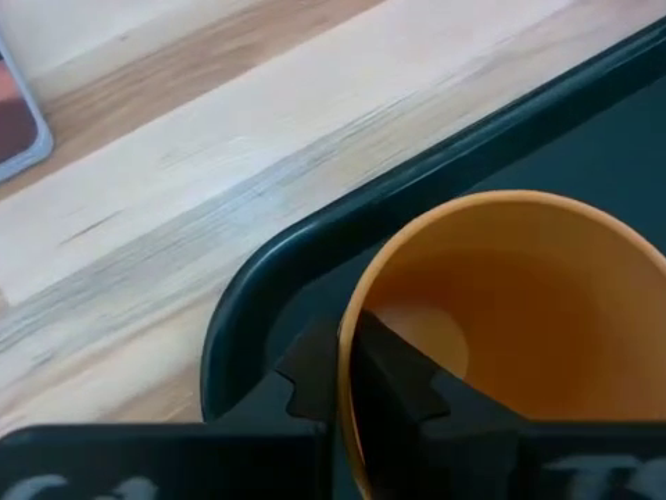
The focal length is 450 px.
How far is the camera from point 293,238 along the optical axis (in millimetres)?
182

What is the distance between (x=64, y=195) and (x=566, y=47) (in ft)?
0.82

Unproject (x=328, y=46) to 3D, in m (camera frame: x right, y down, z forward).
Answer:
(-0.003, -0.097, 0.216)

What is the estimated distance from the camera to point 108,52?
204mm

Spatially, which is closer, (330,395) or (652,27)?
(330,395)

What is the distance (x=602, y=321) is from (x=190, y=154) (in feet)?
0.56

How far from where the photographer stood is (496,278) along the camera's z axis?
138 millimetres

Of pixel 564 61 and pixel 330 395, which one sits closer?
pixel 330 395

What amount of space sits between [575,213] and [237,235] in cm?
13.7

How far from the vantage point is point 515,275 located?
0.435 ft

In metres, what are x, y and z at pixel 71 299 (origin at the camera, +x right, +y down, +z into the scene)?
(-0.116, 0.022, 0.191)

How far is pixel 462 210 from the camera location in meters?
0.10

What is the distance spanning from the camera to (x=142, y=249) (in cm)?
19.6

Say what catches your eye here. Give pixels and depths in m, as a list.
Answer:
- orange-yellow cup (547,320): 0.134 m

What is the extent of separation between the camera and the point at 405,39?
0.724 ft

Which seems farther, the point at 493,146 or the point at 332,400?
the point at 493,146

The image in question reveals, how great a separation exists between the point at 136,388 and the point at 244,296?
0.07 meters

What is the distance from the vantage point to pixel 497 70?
0.734ft
